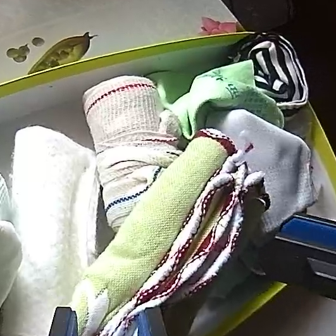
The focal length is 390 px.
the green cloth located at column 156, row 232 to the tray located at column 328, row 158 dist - 7.3 inches
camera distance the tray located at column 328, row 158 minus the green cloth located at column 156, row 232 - 5.2 inches
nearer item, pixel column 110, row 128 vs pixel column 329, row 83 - pixel column 110, row 128
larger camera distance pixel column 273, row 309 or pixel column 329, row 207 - pixel column 329, row 207
